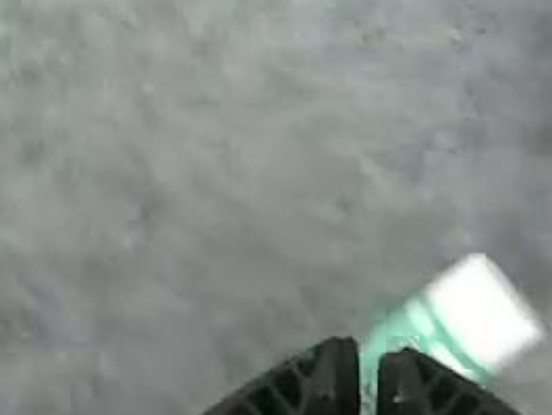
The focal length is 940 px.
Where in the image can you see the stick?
[459, 320]

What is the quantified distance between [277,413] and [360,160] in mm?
93

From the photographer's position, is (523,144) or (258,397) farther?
(523,144)

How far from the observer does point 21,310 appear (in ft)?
0.772

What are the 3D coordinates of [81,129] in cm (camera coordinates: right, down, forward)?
(-4.5, -1.8, 23.0)

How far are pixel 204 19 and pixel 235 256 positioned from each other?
0.054 metres

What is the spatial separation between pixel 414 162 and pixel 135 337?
0.077 metres

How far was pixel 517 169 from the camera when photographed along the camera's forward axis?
7.62 inches

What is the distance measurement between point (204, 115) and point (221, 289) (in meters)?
0.040

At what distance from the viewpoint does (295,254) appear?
0.211m

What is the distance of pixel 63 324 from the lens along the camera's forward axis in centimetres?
23.1

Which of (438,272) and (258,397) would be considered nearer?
(258,397)

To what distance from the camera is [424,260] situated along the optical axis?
20.0cm

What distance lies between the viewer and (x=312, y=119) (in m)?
0.210

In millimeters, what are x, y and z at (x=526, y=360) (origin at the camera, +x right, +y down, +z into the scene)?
(52, 32, 192)

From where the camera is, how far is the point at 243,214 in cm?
21.5

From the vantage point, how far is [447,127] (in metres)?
0.199
